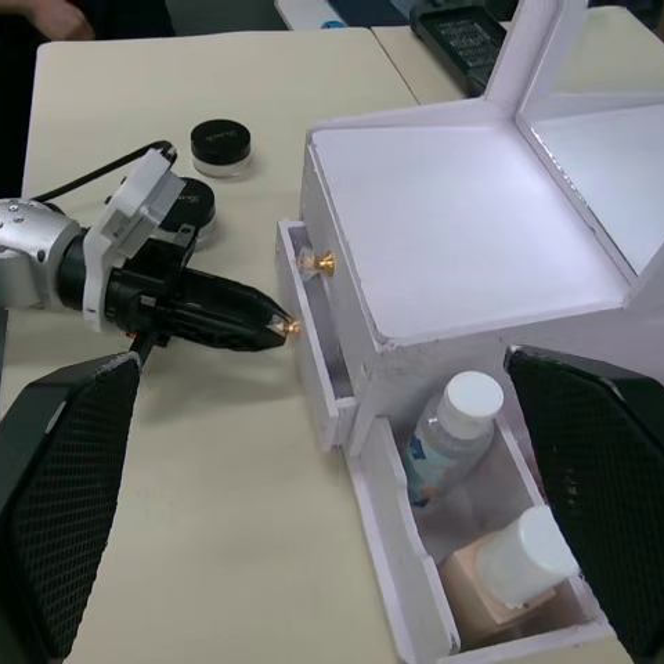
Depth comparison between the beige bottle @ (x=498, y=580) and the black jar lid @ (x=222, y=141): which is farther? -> the black jar lid
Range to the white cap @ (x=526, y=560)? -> 18.1 cm
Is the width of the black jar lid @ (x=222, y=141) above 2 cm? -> yes
